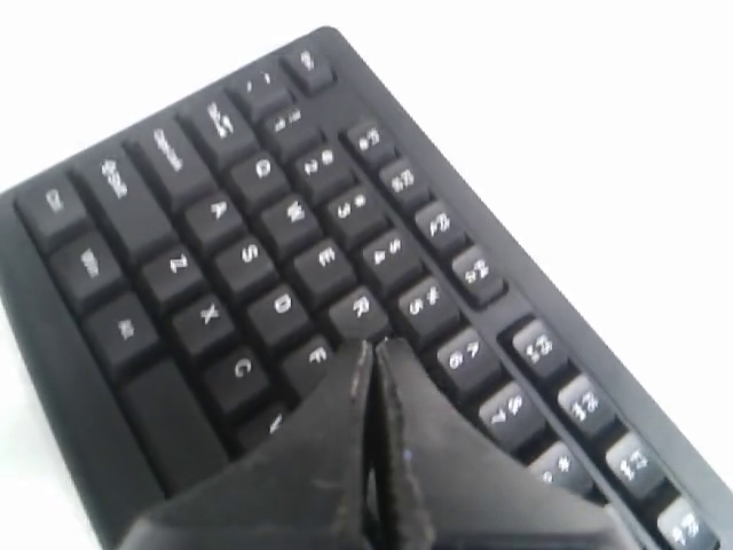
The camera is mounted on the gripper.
Would the hand remain short of the keyboard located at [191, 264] following a 4 in forward move along its axis? Answer yes or no.
no
How far to the side of the end effector does the keyboard lie in inches?
About 2.1 in left, I think.
Looking at the wrist feed, should the fingers be moved up or down to point at the keyboard?
Move the hand up.
